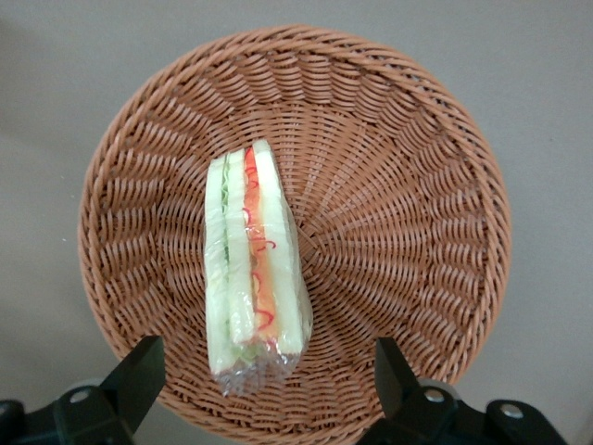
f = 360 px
The straight-line distance between the sandwich seen at (252, 270) and pixel (339, 354) is 14.1 centimetres.
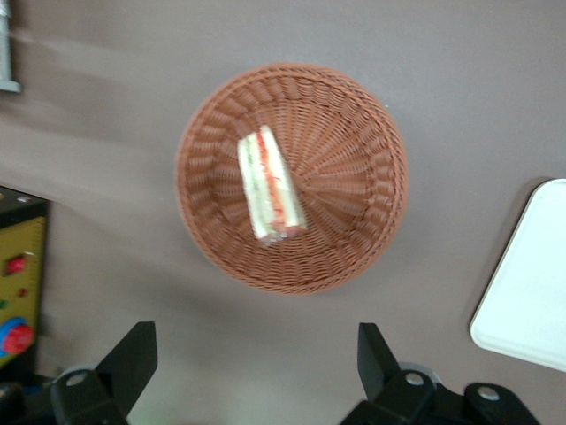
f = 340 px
The straight-line distance between the round reddish-brown woven wicker basket seen at (354, 133) and pixel (176, 86) is 25.0 centimetres.
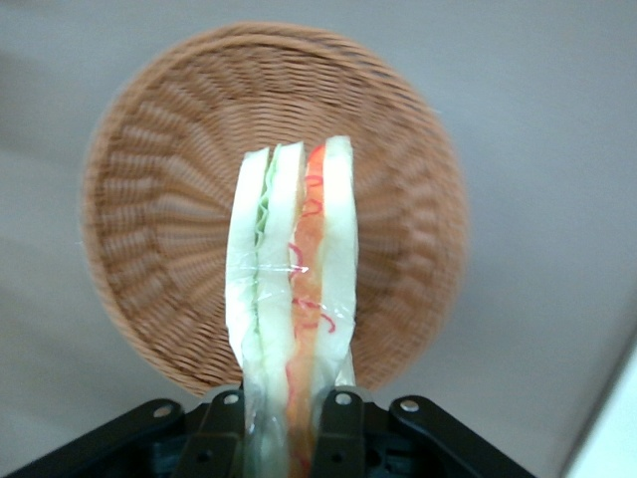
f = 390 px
The straight-line distance between the wedge seen at (292, 299) and pixel (401, 100) is 18.1 centimetres.
